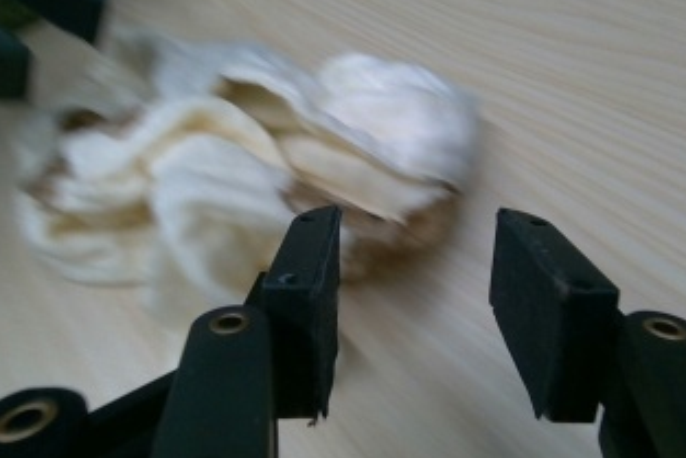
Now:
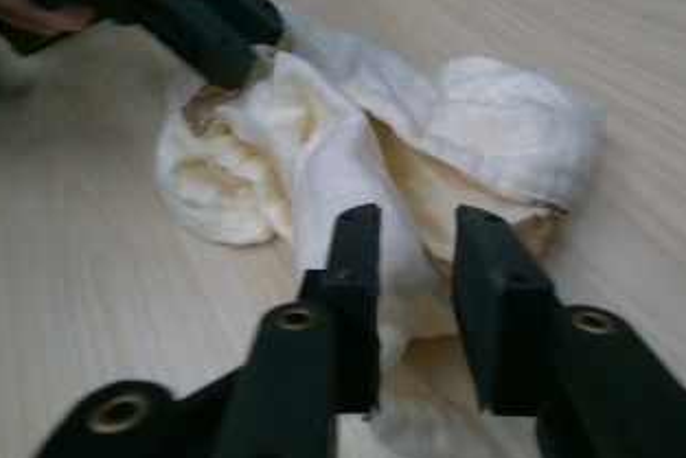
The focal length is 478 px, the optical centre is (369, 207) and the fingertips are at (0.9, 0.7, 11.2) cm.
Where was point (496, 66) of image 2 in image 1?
[375, 62]
